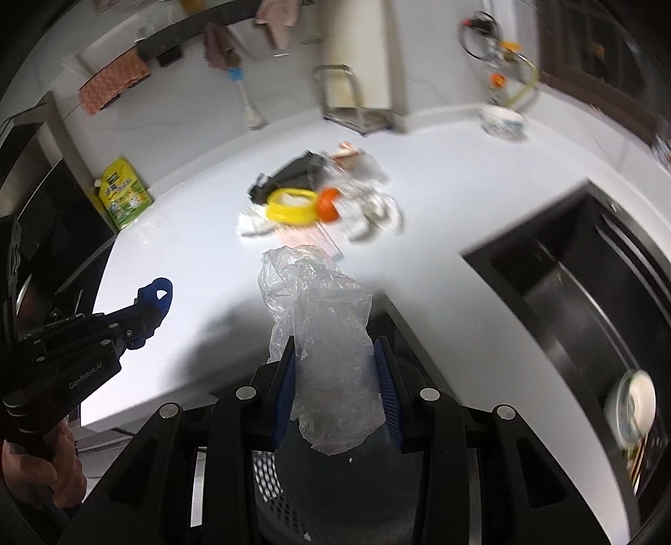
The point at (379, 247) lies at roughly 28.5 centimeters from the camera.
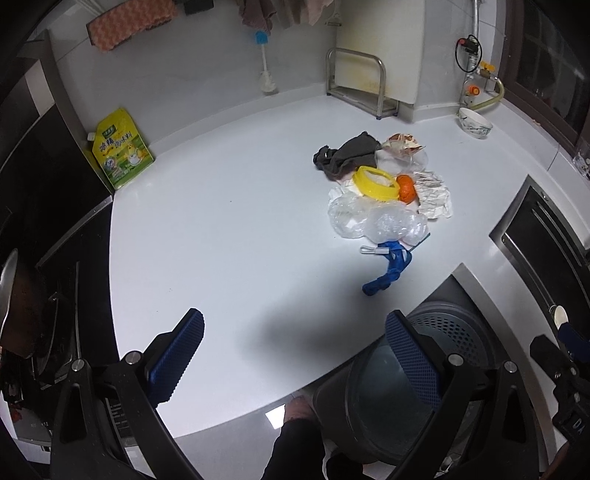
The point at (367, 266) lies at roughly 27.0 centimeters from the camera.
